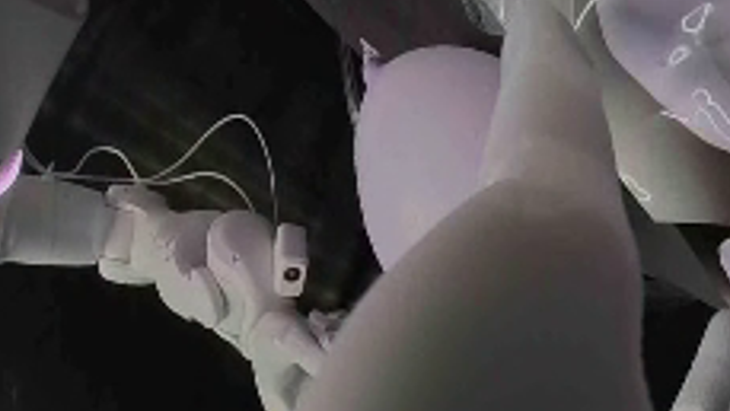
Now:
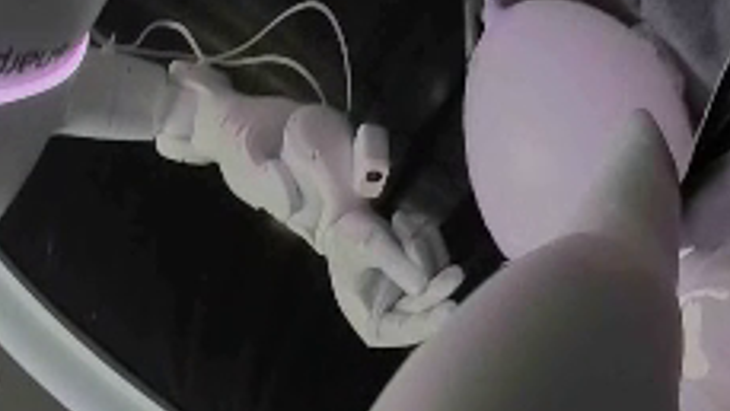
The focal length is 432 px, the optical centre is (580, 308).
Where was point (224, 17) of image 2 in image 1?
[166, 141]
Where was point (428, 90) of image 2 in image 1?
hidden
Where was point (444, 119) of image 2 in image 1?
hidden
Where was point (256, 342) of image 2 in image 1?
out of view
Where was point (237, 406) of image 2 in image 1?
out of view
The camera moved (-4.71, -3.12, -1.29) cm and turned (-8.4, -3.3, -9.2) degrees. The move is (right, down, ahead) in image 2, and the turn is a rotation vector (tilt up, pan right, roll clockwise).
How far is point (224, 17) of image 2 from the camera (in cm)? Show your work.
In image 1: (166, 141)
Lens distortion: too large to triangulate
Depth ≈ 88.3 cm
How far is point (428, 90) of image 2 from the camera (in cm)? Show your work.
In image 1: hidden, so can't triangulate
Depth ≈ 122.4 cm
